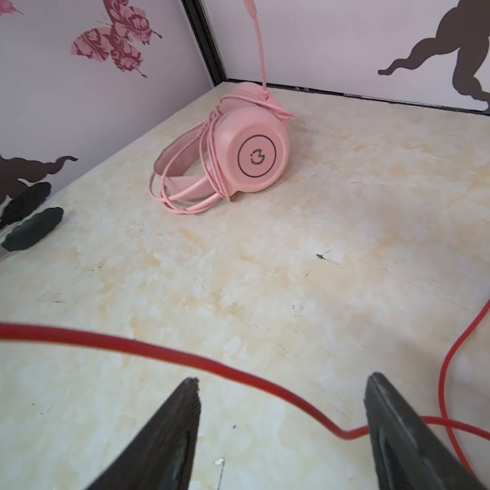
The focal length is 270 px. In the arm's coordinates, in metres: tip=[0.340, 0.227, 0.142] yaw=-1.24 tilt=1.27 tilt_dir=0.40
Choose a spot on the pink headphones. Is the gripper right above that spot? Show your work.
Pink headphones: at (257, 156)
Going straight down, the gripper lands at: (323, 457)
Error right in the image ~ -0.042 m
Error up in the image ~ 0.275 m
Image right, in the arm's axes = (cos(yaw), sin(yaw)) = (cos(-1.24), sin(-1.24)) = (0.325, -0.946)
Image up, in the arm's axes = (-sin(yaw), cos(yaw)) = (0.946, 0.325)
Move = error right * image right + error up * image up = -0.042 * (0.325, -0.946) + 0.275 * (0.946, 0.325) = (0.246, 0.129) m
Target = tip + move = (0.340, 0.227) + (0.246, 0.129) = (0.586, 0.356) m
Distance to move = sqrt(0.246**2 + 0.129**2) = 0.278 m
Lined up (within 0.02 m)? 0.278 >= 0.02, so no
